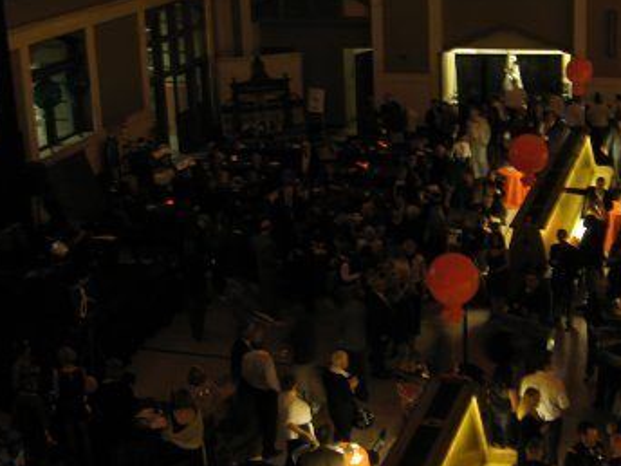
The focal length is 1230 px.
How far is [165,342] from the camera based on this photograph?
1586 centimetres

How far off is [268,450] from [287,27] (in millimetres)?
15433

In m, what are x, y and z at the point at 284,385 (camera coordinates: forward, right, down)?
(12.32, -0.26, 1.51)

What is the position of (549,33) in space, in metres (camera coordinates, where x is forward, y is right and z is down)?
(24.71, 4.86, -4.05)

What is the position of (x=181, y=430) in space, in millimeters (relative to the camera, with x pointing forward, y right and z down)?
(11532, -1196, 1830)

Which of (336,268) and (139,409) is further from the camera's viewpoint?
(336,268)

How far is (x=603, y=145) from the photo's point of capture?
817 inches

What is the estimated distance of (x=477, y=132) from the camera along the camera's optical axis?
68.2 feet

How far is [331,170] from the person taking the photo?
2044 centimetres

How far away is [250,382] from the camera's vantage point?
40.2 ft

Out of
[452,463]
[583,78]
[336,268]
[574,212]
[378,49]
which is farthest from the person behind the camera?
[378,49]

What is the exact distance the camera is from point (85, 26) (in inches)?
813

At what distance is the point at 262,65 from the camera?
2494 centimetres

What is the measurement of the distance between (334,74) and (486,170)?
6.24 metres

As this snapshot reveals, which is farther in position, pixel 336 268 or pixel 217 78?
pixel 217 78

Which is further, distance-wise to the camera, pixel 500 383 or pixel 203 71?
pixel 203 71

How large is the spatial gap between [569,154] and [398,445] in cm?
969

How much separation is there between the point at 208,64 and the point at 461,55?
5.35 m

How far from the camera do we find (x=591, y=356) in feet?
44.9

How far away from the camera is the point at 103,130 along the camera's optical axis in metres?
21.5

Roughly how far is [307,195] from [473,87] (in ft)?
28.4

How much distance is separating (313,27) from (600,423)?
1581 cm

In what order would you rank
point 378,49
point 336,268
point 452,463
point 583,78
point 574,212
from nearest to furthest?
point 452,463, point 336,268, point 574,212, point 583,78, point 378,49
